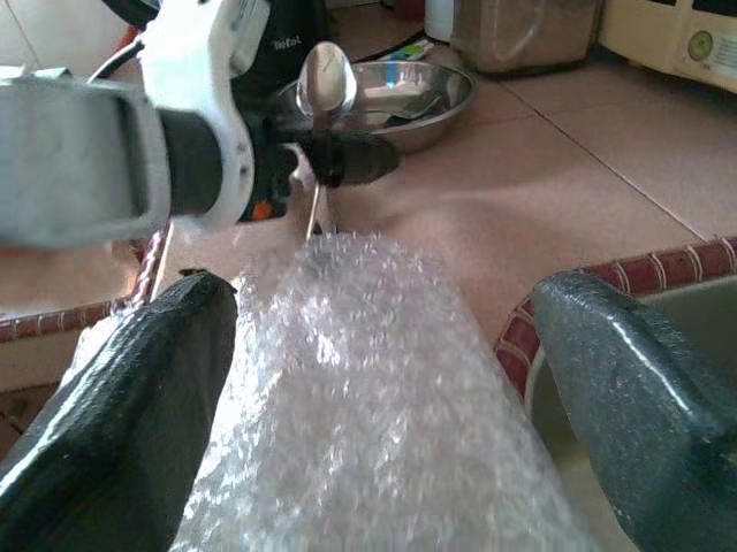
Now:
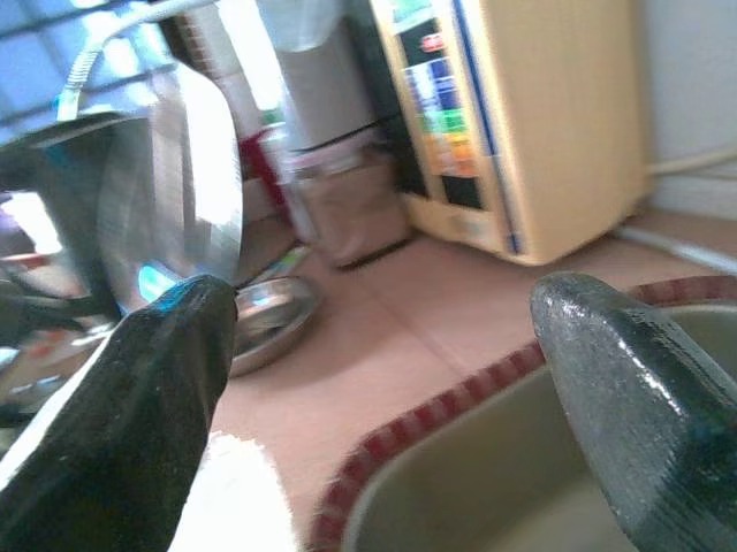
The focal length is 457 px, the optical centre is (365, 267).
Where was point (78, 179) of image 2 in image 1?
out of view
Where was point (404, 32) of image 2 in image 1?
out of view
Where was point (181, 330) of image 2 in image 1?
on the gripper
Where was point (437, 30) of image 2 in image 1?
out of view
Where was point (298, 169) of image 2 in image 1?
out of view
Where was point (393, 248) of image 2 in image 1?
[560, 69]
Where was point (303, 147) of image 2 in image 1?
out of view
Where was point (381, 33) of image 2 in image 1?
out of view
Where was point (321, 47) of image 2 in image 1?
out of view
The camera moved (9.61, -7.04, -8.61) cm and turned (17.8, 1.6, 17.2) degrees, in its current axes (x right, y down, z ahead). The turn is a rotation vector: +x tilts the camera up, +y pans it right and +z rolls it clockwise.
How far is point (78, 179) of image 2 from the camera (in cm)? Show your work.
In image 1: out of view, so can't triangulate
Depth by eye ≈ 48.2 cm
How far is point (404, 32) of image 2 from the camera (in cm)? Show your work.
In image 1: out of view, so can't triangulate
Depth by eye ≈ 39.0 cm
